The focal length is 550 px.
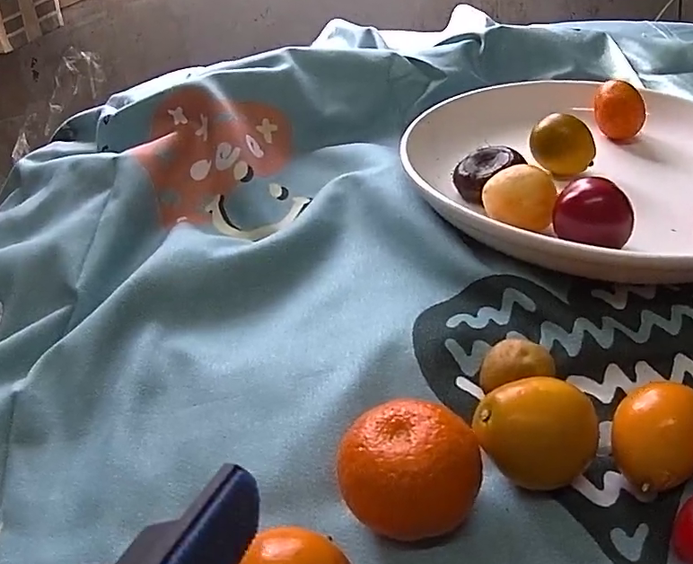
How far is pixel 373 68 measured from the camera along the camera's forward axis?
1.443ft

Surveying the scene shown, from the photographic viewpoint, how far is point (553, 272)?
0.810 ft

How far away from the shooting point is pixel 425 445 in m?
0.154

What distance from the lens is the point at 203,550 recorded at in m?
0.090

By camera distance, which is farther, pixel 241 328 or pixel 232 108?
pixel 232 108

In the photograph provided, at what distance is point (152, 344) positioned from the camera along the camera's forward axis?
0.248 m

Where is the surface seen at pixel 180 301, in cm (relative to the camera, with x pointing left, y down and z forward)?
(8.3, 0.9, 26.5)

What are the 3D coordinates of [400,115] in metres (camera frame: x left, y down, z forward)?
(-0.040, -0.136, 0.435)

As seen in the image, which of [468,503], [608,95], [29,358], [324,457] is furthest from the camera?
[608,95]

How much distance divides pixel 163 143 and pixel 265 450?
0.247 meters

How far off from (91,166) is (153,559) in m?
0.324

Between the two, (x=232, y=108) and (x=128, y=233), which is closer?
(x=128, y=233)

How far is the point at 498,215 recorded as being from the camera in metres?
0.268

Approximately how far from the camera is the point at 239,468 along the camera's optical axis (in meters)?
0.112

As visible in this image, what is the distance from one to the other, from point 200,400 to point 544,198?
0.607 ft

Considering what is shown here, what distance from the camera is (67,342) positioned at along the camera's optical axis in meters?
0.247

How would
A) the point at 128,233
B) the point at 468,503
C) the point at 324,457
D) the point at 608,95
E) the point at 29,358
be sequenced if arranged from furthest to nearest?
1. the point at 608,95
2. the point at 128,233
3. the point at 29,358
4. the point at 324,457
5. the point at 468,503

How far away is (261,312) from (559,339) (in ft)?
0.460

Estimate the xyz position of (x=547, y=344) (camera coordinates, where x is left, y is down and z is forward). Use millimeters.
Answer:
(-83, 26, 218)

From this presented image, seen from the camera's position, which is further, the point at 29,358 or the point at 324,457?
the point at 29,358

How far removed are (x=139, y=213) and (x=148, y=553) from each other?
0.887ft

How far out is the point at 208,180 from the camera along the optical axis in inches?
14.11
